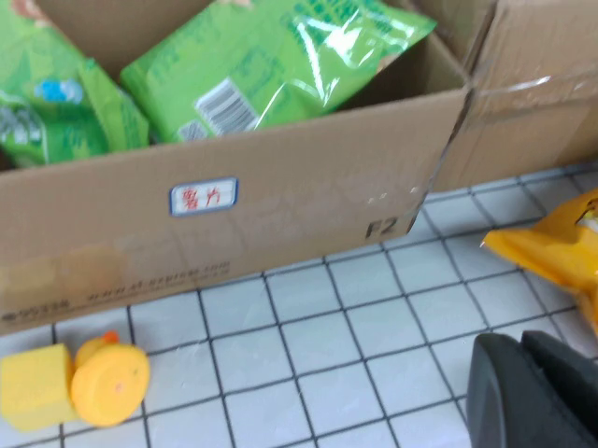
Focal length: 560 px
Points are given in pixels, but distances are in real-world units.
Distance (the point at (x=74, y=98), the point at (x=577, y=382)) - 262 millimetres
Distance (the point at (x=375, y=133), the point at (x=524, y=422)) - 259 millimetres
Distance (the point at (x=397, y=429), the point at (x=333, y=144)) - 185 millimetres
